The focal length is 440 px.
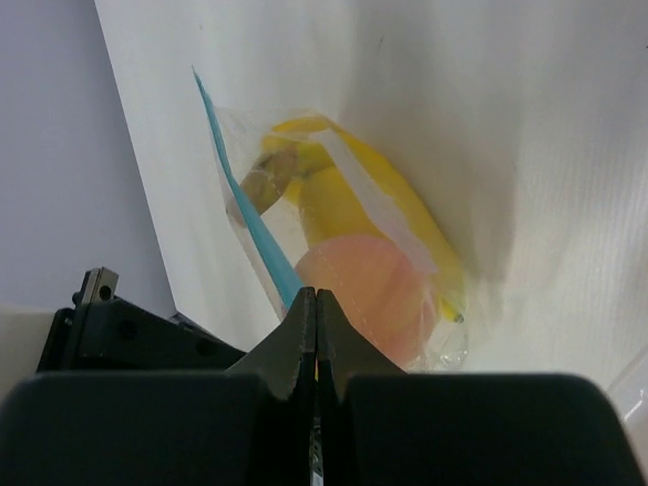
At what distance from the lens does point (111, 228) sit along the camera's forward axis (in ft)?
2.275

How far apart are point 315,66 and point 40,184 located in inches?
18.96

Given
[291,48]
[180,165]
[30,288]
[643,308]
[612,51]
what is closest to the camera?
[612,51]

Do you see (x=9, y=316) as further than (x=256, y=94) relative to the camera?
No

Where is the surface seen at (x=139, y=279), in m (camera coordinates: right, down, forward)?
(-0.321, 0.063, 0.747)

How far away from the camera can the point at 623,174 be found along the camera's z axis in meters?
0.221

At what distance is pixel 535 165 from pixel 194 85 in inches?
14.43

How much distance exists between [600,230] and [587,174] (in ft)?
0.107

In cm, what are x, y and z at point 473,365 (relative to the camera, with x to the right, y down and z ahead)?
(11.6, 9.5, 33.5)

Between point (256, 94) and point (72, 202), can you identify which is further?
point (72, 202)

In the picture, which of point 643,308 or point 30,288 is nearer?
point 643,308

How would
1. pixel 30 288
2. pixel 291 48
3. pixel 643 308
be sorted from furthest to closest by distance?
pixel 30 288, pixel 291 48, pixel 643 308

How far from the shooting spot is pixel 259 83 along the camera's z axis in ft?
1.288

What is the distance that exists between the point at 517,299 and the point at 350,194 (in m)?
0.132

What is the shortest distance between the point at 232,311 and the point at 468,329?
365 millimetres

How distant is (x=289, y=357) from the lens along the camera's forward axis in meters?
0.087

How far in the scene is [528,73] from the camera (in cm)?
23.5

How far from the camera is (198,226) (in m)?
0.582

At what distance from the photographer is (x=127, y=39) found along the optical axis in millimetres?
538

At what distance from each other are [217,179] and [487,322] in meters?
0.337

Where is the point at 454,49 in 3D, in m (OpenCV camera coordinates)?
(0.078, -0.116, 0.258)

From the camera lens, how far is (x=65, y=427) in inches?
1.25

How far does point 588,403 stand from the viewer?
3.3cm
